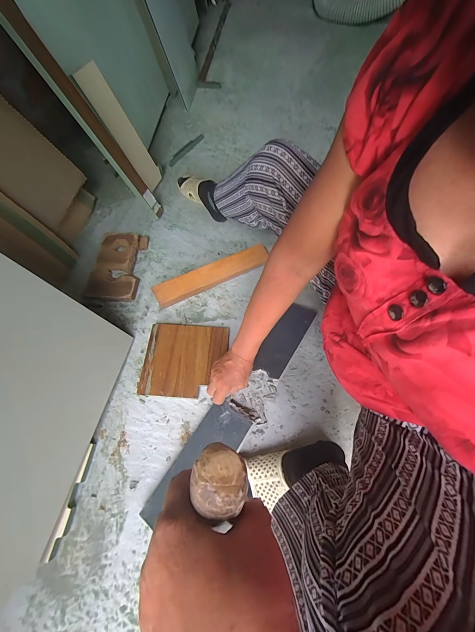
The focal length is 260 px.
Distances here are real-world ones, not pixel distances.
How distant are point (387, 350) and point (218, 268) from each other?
0.528 meters

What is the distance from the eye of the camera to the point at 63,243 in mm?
715

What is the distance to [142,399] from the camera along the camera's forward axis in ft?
1.880

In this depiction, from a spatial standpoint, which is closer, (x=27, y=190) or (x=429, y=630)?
(x=429, y=630)

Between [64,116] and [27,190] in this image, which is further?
[64,116]

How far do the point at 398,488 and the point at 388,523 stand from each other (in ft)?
0.118

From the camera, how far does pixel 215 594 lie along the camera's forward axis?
0.368 feet

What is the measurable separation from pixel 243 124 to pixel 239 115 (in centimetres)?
6.5

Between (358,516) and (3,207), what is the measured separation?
32.80 inches

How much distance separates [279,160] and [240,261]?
0.983 feet

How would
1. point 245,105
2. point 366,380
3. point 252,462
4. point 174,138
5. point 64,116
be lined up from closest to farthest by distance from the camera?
point 366,380, point 252,462, point 64,116, point 174,138, point 245,105

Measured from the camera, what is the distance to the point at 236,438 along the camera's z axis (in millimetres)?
498

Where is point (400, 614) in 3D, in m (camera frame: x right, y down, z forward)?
(0.095, 0.174, 0.152)

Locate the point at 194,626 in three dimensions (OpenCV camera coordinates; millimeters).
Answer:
(-18, 128, 108)

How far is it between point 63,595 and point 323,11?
268.7 centimetres

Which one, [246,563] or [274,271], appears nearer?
[246,563]

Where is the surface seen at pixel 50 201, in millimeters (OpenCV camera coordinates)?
(-581, -356, 811)

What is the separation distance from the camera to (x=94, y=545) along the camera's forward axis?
46.1 cm

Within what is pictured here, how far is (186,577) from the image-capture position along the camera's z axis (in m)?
0.122

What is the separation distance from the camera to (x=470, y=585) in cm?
15.8

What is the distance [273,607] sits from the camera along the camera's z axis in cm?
10.8

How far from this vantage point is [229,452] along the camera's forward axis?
0.151m

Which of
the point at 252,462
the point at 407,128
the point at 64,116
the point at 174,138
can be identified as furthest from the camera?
the point at 174,138
